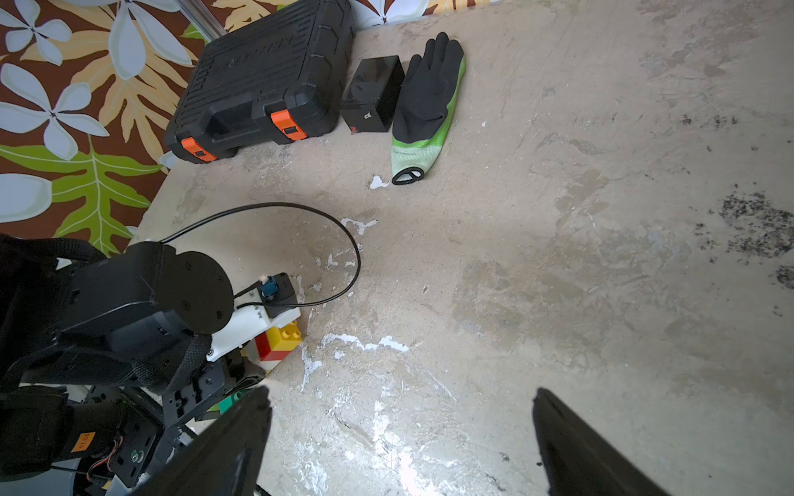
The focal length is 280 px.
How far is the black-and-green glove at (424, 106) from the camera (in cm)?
43.3
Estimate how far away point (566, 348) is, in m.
0.259
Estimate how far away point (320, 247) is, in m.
0.407
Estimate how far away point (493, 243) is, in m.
0.318
